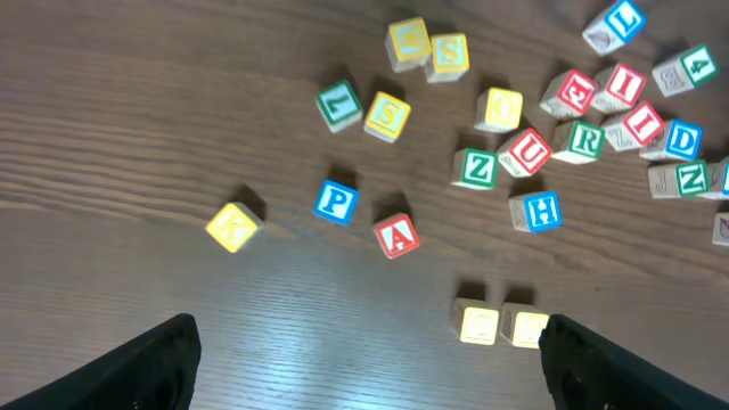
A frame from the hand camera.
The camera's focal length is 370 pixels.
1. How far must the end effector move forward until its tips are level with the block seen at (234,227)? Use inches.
7.5 in ahead.
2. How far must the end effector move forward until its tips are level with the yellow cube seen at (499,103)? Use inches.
9.8 in ahead.
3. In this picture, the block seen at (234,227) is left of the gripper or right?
Left, judging by the image.
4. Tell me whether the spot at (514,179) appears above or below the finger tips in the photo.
In the photo, the spot at (514,179) is above the finger tips.
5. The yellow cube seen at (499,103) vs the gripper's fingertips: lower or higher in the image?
In the image, the yellow cube seen at (499,103) appears higher than the gripper's fingertips.
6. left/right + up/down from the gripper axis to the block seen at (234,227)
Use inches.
It's 4.2 in left and 3.0 in down in the gripper's frame.
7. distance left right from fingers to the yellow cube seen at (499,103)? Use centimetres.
Maybe 11.3 cm right.
